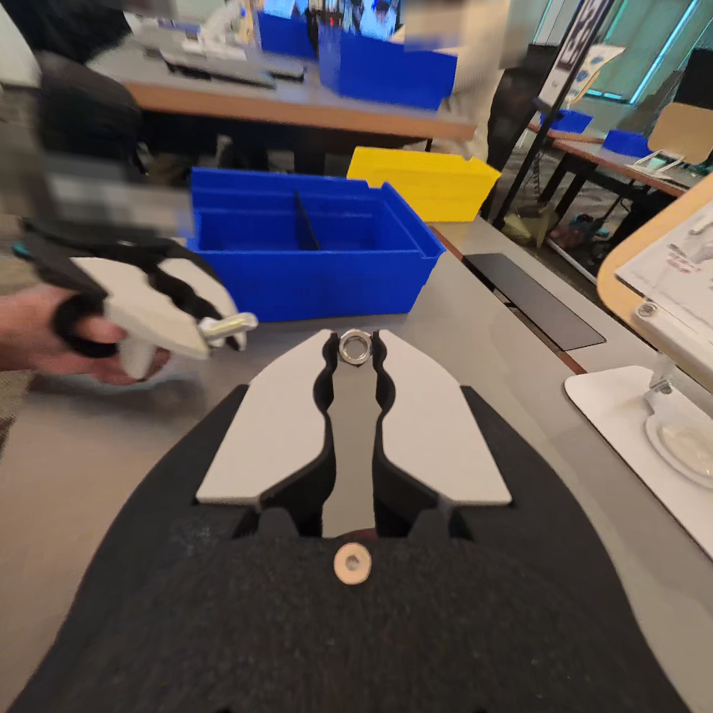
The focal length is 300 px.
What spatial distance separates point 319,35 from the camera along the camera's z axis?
2.337ft

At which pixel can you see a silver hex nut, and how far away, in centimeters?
(354,347), 14.1 centimeters

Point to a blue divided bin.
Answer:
(309, 247)

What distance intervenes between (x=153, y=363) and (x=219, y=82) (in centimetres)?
64.5

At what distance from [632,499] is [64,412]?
0.519 m

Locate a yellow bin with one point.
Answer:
[420,185]

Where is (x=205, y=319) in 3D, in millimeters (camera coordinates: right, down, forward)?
(-89, -22, 176)

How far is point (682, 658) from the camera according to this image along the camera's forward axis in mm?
206

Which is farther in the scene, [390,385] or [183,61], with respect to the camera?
[183,61]

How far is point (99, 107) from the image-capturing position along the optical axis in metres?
0.168

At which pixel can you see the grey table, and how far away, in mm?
(482, 328), 427 mm

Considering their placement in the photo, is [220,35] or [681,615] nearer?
[681,615]

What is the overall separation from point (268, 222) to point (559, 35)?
663.8cm

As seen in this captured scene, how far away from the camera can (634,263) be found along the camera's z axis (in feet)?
0.930

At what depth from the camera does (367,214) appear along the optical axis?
19.48 inches

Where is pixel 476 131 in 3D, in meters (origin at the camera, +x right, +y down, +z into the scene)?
(0.455, -0.855, 1.136)

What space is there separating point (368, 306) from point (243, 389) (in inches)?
12.21

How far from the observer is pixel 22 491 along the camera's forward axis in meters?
0.217

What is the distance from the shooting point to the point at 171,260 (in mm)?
212

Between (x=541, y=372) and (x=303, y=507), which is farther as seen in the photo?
(x=541, y=372)

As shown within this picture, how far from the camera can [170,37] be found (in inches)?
37.51
